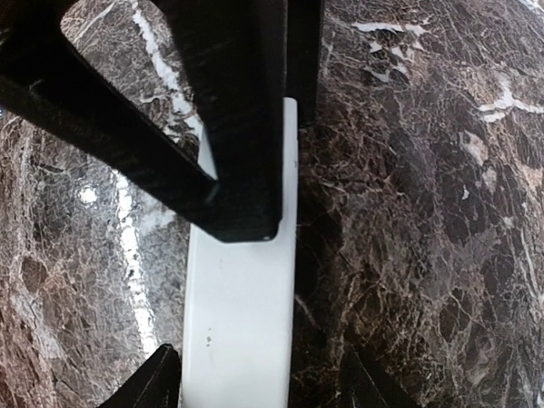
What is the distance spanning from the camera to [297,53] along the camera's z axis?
0.289 ft

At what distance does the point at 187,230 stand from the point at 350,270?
0.060 metres

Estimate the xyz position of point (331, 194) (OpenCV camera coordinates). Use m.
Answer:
(0.021, -0.003, 0.111)

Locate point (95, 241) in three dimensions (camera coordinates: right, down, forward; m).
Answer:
(-0.070, 0.015, 0.110)

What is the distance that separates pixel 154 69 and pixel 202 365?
0.403ft

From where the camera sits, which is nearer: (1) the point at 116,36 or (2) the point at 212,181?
(2) the point at 212,181

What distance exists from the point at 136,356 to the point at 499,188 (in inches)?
6.36

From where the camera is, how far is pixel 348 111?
0.389 ft

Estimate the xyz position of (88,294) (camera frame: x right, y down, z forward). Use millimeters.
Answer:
(-72, 36, 105)

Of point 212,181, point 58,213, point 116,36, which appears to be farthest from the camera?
point 116,36

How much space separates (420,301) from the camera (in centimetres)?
10.1

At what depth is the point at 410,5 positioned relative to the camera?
0.437ft

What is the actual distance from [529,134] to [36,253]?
0.777ft

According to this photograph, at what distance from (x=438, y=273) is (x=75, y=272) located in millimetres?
141

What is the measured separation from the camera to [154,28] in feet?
0.439

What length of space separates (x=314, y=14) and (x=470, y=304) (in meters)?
0.115

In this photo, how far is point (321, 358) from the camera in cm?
9.8

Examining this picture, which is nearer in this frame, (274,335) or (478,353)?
(274,335)

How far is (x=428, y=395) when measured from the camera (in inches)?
3.63

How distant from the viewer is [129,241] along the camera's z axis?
0.109m

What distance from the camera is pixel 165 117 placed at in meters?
0.121

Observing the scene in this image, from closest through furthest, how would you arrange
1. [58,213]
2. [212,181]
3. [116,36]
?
[212,181], [58,213], [116,36]

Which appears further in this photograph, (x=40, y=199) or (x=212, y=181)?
(x=40, y=199)
